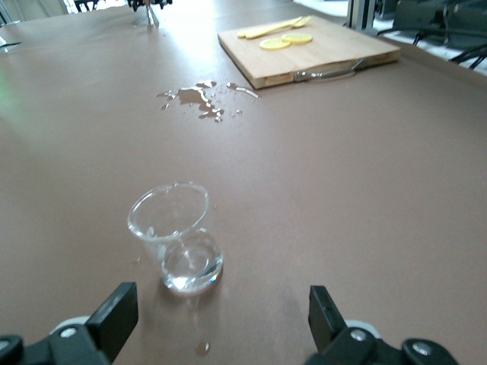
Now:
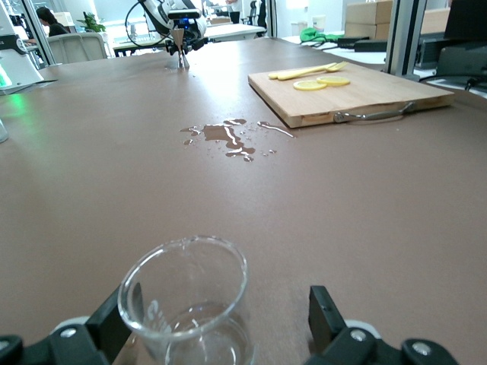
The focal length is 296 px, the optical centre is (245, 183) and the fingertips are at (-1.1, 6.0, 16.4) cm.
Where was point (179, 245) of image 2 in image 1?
[164, 190]
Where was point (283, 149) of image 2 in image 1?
[248, 109]
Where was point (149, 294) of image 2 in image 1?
[146, 226]
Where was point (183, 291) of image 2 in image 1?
[170, 225]
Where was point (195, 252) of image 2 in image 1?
[176, 194]
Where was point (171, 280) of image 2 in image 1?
[160, 217]
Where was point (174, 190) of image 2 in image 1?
[156, 151]
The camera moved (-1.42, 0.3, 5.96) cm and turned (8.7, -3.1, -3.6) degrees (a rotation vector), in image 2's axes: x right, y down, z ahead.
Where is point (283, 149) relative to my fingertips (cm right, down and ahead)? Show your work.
In image 1: (248, 109)
Lens distortion: small
Without the rotation = (248, 109) rotated by (-8.7, 3.1, 3.6) degrees = (267, 156)
Parallax in x = 267 − 283 = -16 px
Pixels from centre = 267 − 245 = 22 px
Depth = (focal length × move right − pixels from centre × move ahead) ÷ parallax = (296 × (-1.42) − 22 × 5.96) ÷ (-16) = (-420.32 − 131.12) ÷ (-16) = -551.44 ÷ (-16) = 34.5 cm
Right of the camera = (x − centre x) × depth ÷ focal length = (283 − 245) × 34.5 ÷ 296 = 4.4 cm
Down from the camera = (y − centre y) × depth ÷ focal length = (149 − 183) × 34.5 ÷ 296 = -4.0 cm
Offset = (right, down, depth) − fingertips = (4.4, -4.0, 34.5) − (-1.1, 6.0, 16.4) = (5.5, -10.0, 18.1) cm
Between the fingers? no
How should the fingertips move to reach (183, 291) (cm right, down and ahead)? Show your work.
In image 1: (170, 225)
Lens distortion: small
Without the rotation = (170, 225) rotated by (-8.7, 3.1, 3.6) degrees = (181, 267)
Parallax in y = 267 − 291 = -24 px
Pixels from centre = 267 − 183 = 84 px
Depth = (focal length × move down − pixels from centre × move ahead) ÷ parallax = (296 × 0.3 − 84 × 5.96) ÷ (-24) = (88.8 − 500.64) ÷ (-24) = -411.84 ÷ (-24) = 17.2 cm
Right of the camera = (x − centre x) × depth ÷ focal length = (183 − 245) × 17.2 ÷ 296 = -3.6 cm
Down from the camera = (y − centre y) × depth ÷ focal length = (291 − 183) × 17.2 ÷ 296 = 6.3 cm
Offset = (right, down, depth) − fingertips = (-3.6, 6.3, 17.2) − (-1.1, 6.0, 16.4) = (-2.5, 0.3, 0.8) cm
Between the fingers? maybe
